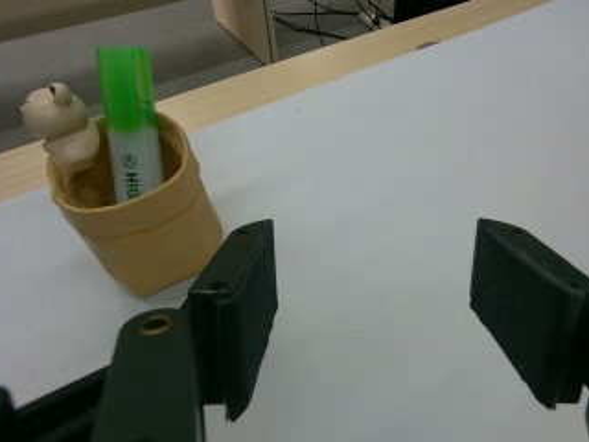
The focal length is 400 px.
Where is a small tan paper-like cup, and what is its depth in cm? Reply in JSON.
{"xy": [153, 234], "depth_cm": 19.1}
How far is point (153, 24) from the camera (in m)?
2.034
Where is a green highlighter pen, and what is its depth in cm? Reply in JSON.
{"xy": [124, 61], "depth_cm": 19.7}
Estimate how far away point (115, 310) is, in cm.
22.3
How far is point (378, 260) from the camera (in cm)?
24.7
